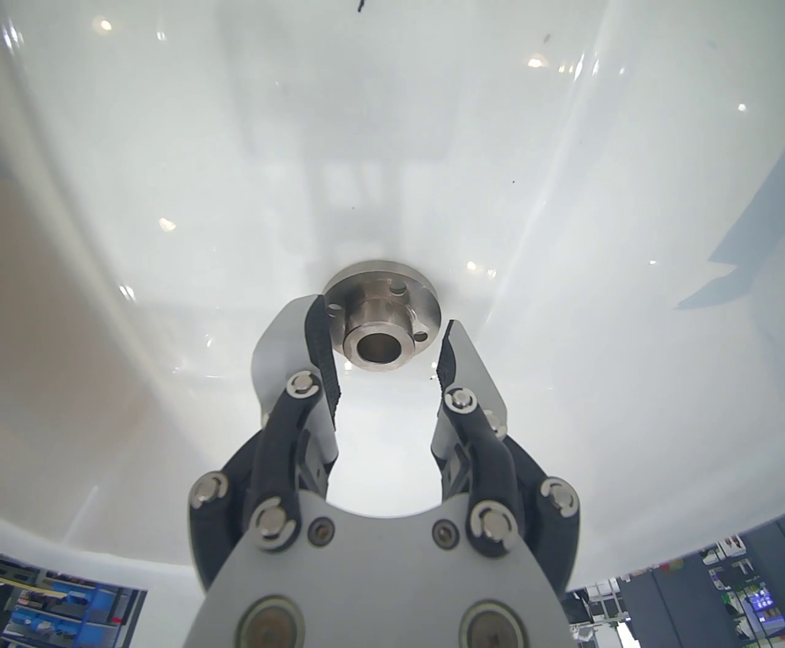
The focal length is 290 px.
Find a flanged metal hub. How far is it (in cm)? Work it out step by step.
Pixel: (381, 308)
Opposite edges: (372, 260), (394, 369)
Apparent size = √((394 - 372)² + (369 - 260)²) = 111 px
Physical size ≈ 4.8 cm
Depth = focal length × physical size / apparent size = 290 × 4.8 / 111 = 12.5 cm
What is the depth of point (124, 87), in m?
0.080
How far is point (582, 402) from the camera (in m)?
0.198
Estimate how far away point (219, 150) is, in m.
0.093
